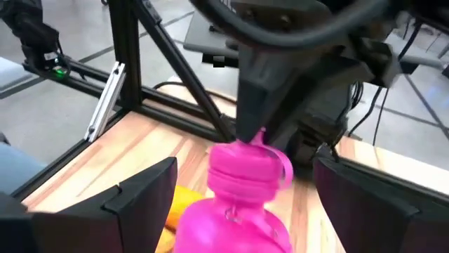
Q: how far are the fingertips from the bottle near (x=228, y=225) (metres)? It measures 0.035 metres.
